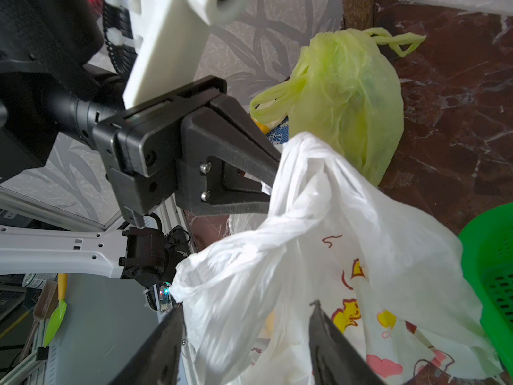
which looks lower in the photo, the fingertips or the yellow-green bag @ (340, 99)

The fingertips.

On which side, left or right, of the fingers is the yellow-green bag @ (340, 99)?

Right.

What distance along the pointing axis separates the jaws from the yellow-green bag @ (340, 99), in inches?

10.6 in.

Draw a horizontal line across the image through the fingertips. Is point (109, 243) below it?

No.

